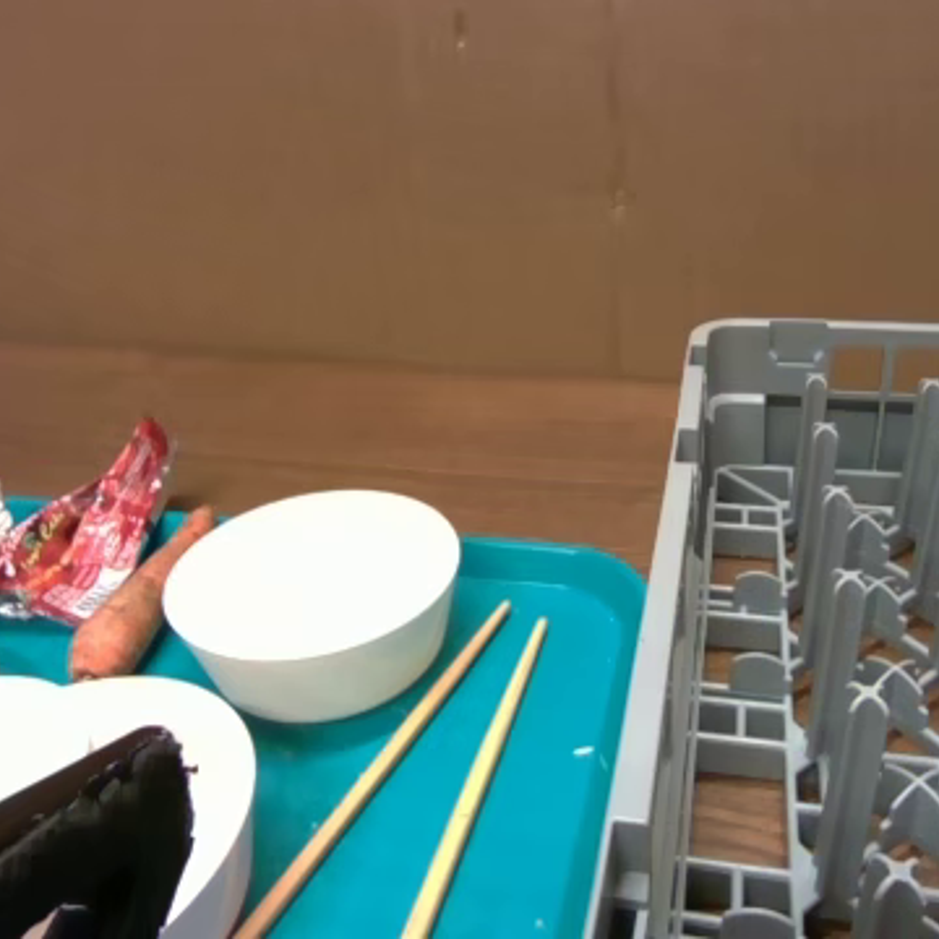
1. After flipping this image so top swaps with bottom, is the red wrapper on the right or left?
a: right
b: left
b
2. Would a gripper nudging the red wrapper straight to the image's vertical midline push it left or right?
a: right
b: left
a
